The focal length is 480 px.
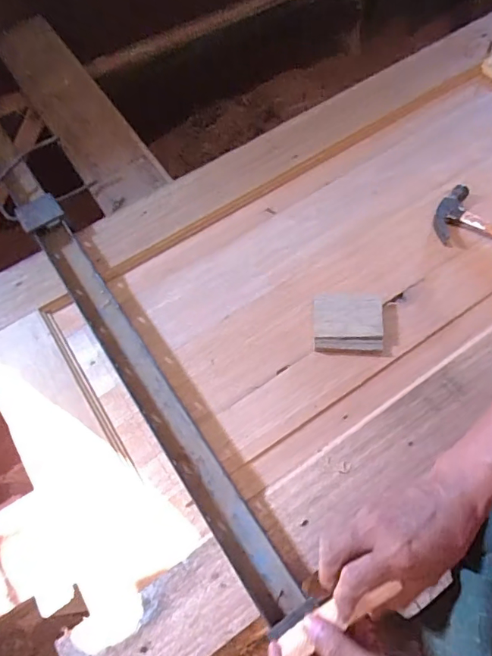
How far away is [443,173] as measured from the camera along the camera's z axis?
81.4 cm

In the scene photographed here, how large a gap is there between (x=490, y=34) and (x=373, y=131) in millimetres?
424

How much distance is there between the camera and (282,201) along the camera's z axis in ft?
2.61

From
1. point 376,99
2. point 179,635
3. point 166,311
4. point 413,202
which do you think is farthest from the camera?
point 376,99

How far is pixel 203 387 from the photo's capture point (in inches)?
25.78

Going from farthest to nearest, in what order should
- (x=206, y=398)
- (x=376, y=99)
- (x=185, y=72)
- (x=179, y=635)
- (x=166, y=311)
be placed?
(x=185, y=72) > (x=376, y=99) > (x=166, y=311) > (x=206, y=398) > (x=179, y=635)

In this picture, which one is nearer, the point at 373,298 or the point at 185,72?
the point at 373,298

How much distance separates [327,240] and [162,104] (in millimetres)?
1100

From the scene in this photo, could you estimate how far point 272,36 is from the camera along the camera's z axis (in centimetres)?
142.3

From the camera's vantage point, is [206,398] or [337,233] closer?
[206,398]

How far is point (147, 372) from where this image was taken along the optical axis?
0.66 metres

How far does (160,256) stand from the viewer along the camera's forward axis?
76.0cm

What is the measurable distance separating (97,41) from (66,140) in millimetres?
498

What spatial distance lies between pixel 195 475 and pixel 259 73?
4.934ft

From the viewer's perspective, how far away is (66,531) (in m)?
0.67

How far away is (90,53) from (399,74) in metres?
0.91

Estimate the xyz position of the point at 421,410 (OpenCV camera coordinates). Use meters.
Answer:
(0.227, 0.106, 0.613)

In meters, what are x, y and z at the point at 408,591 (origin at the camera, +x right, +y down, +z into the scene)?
(0.132, 0.214, 0.387)

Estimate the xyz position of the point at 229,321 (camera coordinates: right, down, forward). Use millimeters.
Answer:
(-25, -10, 702)

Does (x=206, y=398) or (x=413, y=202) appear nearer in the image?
(x=206, y=398)

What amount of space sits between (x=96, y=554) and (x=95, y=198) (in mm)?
624

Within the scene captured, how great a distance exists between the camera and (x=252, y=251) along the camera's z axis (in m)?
0.75

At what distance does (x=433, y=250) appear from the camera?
2.436 ft
